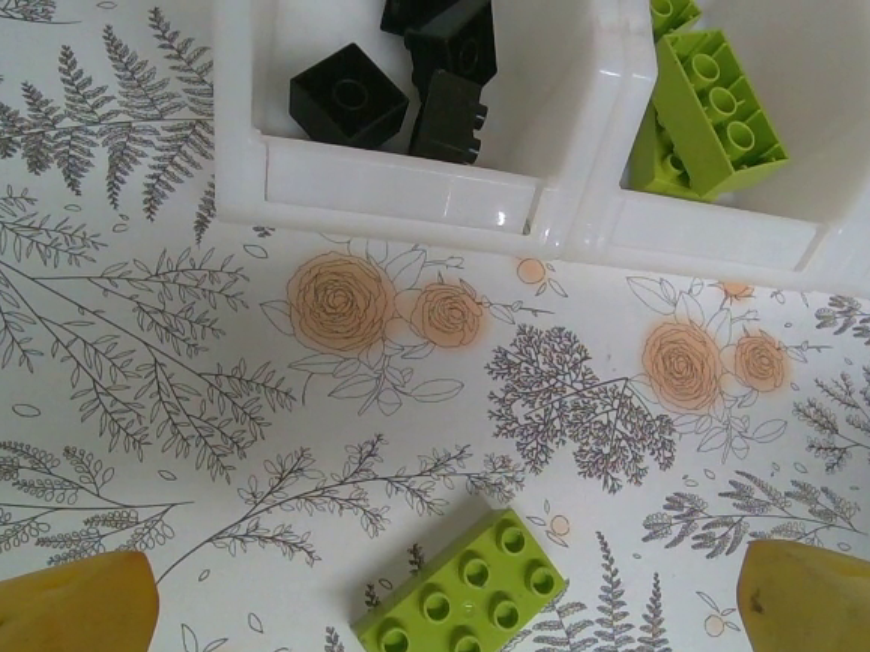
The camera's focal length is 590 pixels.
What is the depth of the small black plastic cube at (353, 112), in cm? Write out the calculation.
True size ≈ 3.5 cm
Opposite edges: (314, 67), (380, 143)
Apparent size = √((380 − 314)² + (143 − 67)²) = 101 px
Depth = focal length × true size ÷ apparent size = 590 × 3.5 ÷ 101 = 20.4 cm
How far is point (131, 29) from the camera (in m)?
0.23
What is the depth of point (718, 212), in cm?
21.9
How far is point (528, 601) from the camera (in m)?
0.19
